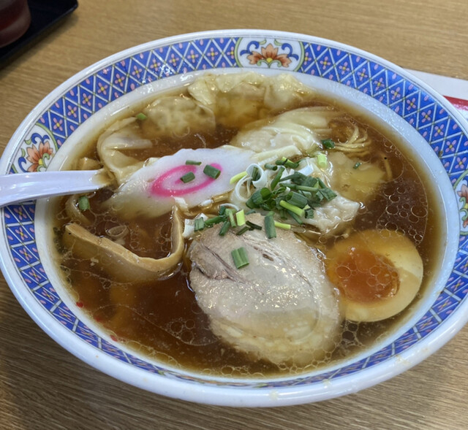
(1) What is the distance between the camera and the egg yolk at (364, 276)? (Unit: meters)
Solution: ~0.269 meters
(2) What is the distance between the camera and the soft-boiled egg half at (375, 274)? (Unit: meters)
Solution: ~0.269 meters
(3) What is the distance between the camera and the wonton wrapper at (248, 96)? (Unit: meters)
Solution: ~0.345 meters
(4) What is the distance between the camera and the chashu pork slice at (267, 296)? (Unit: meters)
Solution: ~0.251 meters
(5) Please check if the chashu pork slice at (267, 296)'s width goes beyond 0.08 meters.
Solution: nope
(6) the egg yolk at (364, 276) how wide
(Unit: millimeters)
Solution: ~31 millimeters
